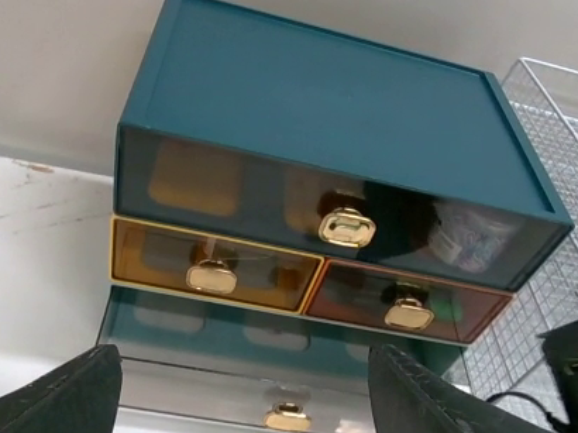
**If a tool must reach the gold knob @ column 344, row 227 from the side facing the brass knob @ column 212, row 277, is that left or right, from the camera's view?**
left

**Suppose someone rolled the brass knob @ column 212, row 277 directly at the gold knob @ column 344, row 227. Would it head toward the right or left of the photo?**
right

